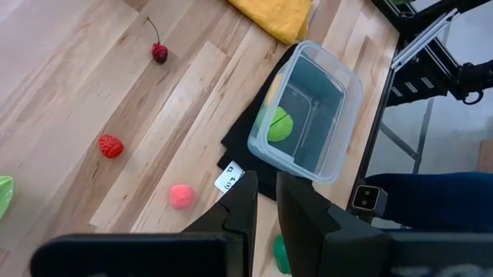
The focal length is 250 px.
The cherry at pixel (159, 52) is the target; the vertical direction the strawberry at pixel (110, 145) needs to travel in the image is up.
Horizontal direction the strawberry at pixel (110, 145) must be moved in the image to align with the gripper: right.
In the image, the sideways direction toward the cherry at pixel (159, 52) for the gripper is left.
